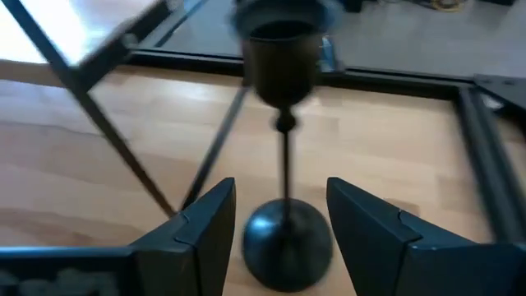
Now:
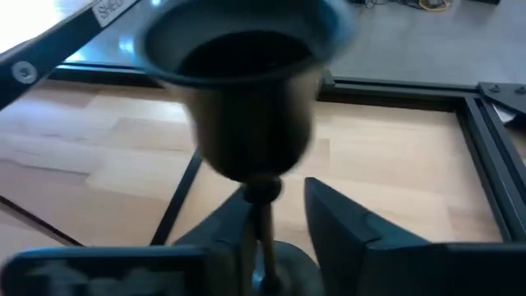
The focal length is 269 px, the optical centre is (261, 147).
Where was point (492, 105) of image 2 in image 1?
[483, 94]
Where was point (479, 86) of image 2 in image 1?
[473, 78]
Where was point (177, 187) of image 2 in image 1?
[208, 153]
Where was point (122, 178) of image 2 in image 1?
[160, 144]
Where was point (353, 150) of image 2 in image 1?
[360, 129]
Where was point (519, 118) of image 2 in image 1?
[507, 107]
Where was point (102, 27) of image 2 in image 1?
[169, 12]
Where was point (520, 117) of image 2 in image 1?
[507, 106]
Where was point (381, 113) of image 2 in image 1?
[386, 99]
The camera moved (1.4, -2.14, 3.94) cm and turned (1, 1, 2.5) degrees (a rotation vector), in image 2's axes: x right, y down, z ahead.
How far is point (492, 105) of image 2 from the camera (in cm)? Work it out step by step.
In image 1: (483, 94)
Lens distortion: small
With the camera's turn undone = (483, 94) rotated by (-1, -1, -2.5) degrees = (472, 90)
Parallax in x = 472 - 492 = -20 px
Pixels from centre = 472 - 261 = 211 px
Depth = (focal length × move right - pixels from centre × move ahead) / parallax = (269 × 1.4 - 211 × 3.94) / (-20) = (376.6 - 831.34) / (-20) = -454.74 / (-20) = 22.7 cm
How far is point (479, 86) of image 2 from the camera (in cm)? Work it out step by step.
In image 1: (473, 78)
Lens distortion: small
With the camera's turn undone = (473, 78) rotated by (-1, -1, -2.5) degrees = (462, 75)
Parallax in x = 462 - 479 = -17 px
Pixels from centre = 462 - 261 = 201 px
Depth = (focal length × move right - pixels from centre × move ahead) / parallax = (269 × 1.4 - 201 × 3.94) / (-17) = (376.6 - 791.94) / (-17) = -415.34 / (-17) = 24.4 cm
